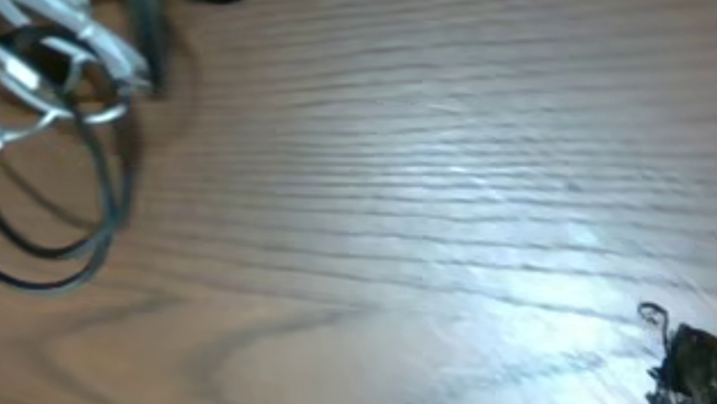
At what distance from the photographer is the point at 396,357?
28.6cm

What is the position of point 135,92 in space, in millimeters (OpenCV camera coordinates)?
(-83, -41, 268)

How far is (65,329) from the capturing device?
1.115 feet

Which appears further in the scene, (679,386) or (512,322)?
(512,322)

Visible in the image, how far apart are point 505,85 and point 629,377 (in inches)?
4.22

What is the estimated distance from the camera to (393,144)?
0.247 metres

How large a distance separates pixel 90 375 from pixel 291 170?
164mm

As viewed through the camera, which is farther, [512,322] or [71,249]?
[71,249]

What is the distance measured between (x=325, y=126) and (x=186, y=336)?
123mm

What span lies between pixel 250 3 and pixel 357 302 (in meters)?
0.116

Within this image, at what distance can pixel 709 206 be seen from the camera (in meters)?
0.226

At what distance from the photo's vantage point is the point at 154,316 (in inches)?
12.48

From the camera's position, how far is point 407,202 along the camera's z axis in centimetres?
25.5

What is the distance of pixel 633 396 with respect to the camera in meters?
0.262

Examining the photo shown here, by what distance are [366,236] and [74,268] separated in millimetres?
140

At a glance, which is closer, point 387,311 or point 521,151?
point 521,151

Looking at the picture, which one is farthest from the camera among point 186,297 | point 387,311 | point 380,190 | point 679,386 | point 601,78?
point 186,297

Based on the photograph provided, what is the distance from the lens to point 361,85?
0.241m

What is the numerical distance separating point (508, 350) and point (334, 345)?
0.214 ft

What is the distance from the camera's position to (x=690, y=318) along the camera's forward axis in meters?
0.243

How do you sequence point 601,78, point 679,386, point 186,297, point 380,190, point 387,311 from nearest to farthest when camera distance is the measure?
point 679,386 → point 601,78 → point 380,190 → point 387,311 → point 186,297

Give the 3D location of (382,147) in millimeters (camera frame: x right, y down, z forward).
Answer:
(7, -18, 248)

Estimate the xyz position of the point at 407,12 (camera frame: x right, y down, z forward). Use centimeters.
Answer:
(1.5, -5.8, 22.5)
